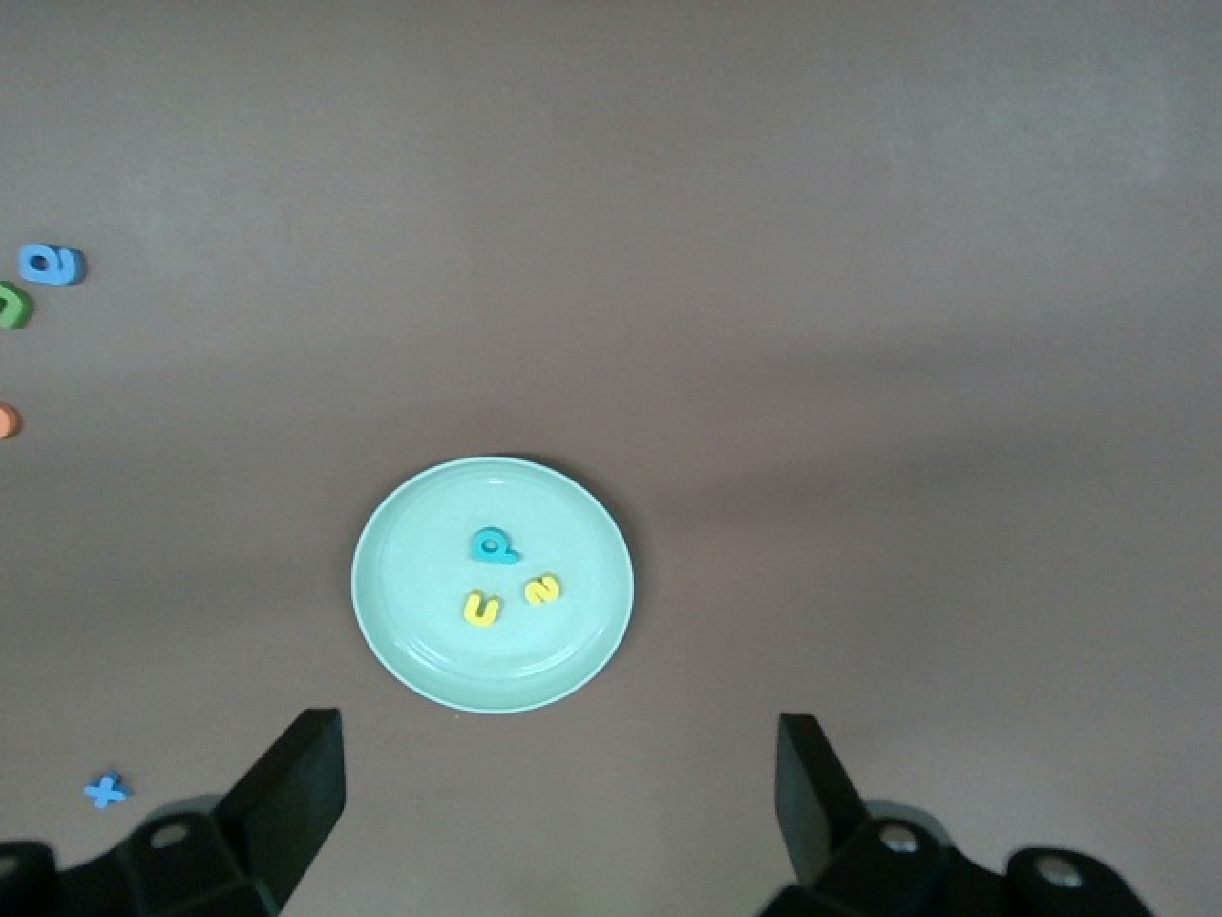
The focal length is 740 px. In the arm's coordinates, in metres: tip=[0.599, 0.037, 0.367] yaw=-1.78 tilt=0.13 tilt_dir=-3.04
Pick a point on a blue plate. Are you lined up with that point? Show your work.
Blue plate: pixel (489, 568)
Spot straight below the gripper: (573, 424)
Offset right in the image ≈ -0.064 m
Offset up in the image ≈ -0.106 m
Image right, in the arm's axes = (cos(yaw), sin(yaw)) = (cos(-1.78), sin(-1.78)) = (-0.208, -0.978)
Image up, in the arm's axes = (-sin(yaw), cos(yaw)) = (0.978, -0.208)
Move = offset right * image right + offset up * image up = -0.064 * (-0.208, -0.978) + (-0.106) * (0.978, -0.208) = (-0.090, 0.085) m
Target = tip + move = (0.599, 0.037) + (-0.090, 0.085) = (0.509, 0.122) m
Length of the move = sqrt((-0.090)^2 + 0.085^2) = 0.124 m
Lined up (within 0.02 m)? 0.124 >= 0.02, so no
